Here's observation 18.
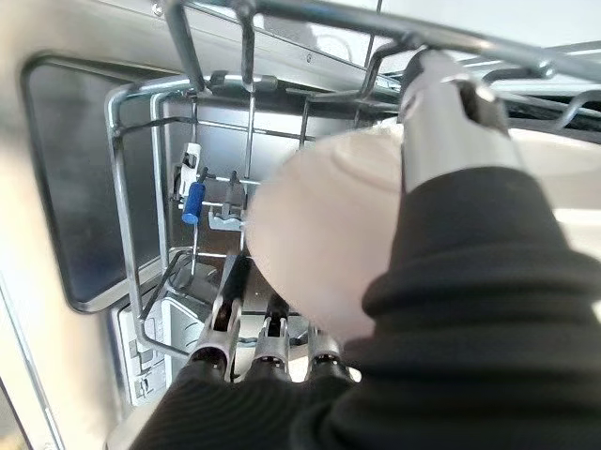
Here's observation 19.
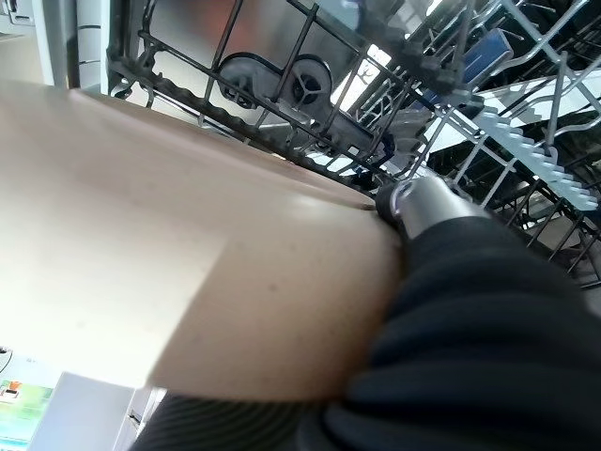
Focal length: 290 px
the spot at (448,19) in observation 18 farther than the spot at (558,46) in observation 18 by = 10.4 cm
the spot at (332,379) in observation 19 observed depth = 6.6 cm
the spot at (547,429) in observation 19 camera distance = 3.7 cm
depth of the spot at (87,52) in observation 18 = 16.3 cm
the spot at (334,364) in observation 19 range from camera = 6.7 cm
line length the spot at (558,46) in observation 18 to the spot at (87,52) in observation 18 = 31.0 cm
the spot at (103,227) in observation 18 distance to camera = 21.3 cm
